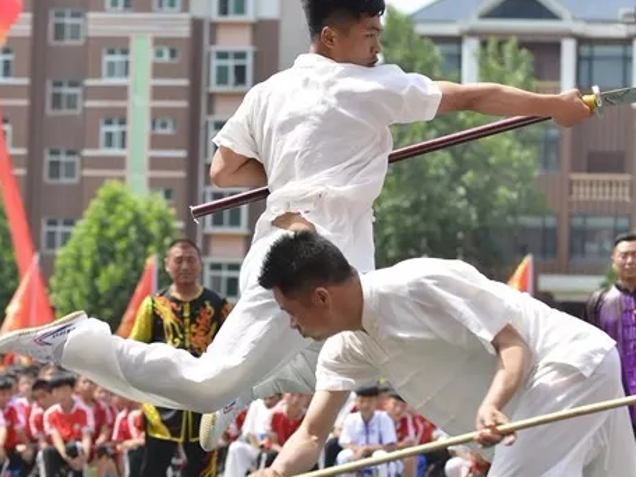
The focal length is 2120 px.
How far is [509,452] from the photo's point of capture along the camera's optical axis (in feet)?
20.8

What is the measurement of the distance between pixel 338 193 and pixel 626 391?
14.5 feet

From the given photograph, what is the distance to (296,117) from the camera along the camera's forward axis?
24.2 feet

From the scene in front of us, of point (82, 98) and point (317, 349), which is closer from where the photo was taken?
point (317, 349)

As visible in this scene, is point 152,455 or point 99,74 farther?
point 99,74

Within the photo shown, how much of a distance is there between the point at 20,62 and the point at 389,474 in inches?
2108

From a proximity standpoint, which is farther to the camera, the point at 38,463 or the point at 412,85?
the point at 38,463

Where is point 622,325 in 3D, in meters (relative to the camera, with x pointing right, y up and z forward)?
(1.61, -0.46, 11.21)

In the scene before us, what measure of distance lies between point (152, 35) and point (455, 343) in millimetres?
64416

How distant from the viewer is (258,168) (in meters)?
7.72

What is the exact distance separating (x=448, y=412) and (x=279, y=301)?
690mm

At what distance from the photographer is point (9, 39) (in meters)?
71.3

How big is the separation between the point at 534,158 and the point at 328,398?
62.5m

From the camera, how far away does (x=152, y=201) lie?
6403cm

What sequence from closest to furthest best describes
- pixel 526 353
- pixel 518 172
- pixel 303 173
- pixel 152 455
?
pixel 526 353 → pixel 303 173 → pixel 152 455 → pixel 518 172

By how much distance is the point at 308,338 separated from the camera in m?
6.56

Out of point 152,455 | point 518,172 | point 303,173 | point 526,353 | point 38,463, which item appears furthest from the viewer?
point 518,172

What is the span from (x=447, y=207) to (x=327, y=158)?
55.1 metres

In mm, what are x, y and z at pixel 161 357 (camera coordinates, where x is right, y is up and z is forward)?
(-524, -399, 7094)

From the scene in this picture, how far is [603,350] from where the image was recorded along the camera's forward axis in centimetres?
642

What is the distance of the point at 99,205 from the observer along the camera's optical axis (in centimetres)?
6358

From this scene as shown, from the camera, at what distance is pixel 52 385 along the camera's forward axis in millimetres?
20639

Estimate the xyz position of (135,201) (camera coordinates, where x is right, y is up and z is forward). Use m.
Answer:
(-5.45, 1.11, 63.62)
